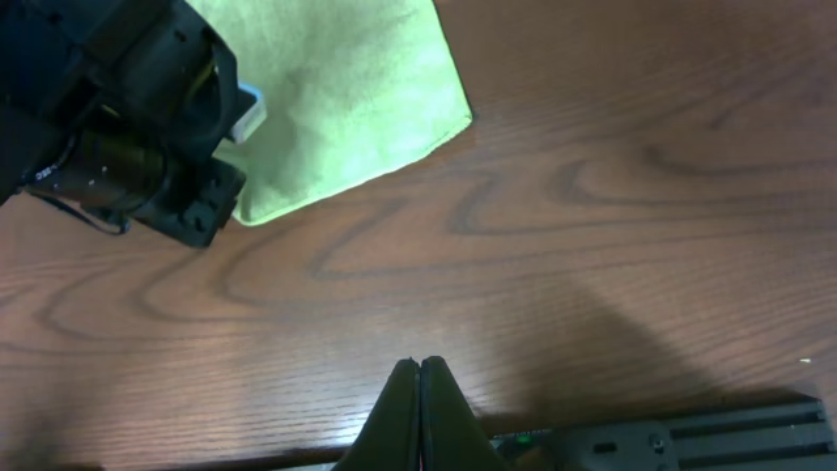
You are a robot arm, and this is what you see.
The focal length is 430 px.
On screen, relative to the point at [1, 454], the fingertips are higher.
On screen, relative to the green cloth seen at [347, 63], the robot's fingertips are lower.
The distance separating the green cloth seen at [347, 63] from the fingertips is 38.5 cm.
